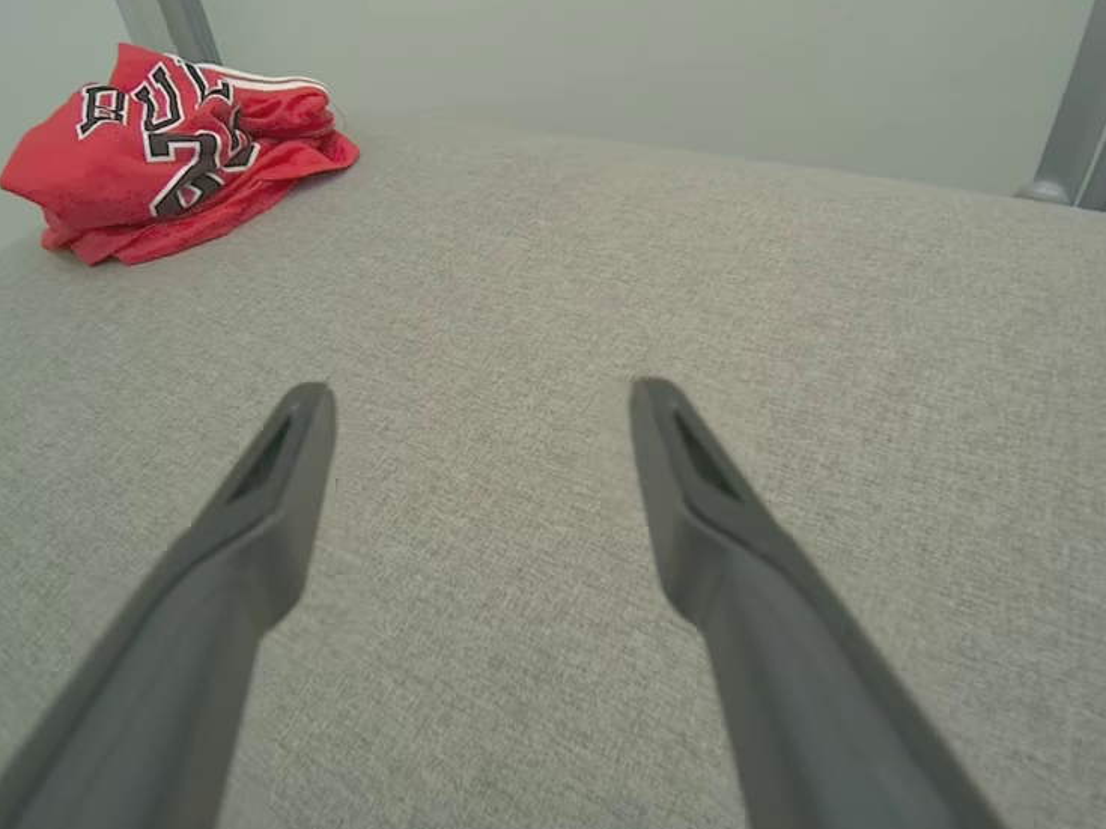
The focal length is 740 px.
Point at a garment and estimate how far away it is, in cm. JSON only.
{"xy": [175, 154], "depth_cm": 40.2}
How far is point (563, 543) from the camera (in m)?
0.230
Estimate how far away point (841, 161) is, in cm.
67.0
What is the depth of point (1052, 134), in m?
0.570
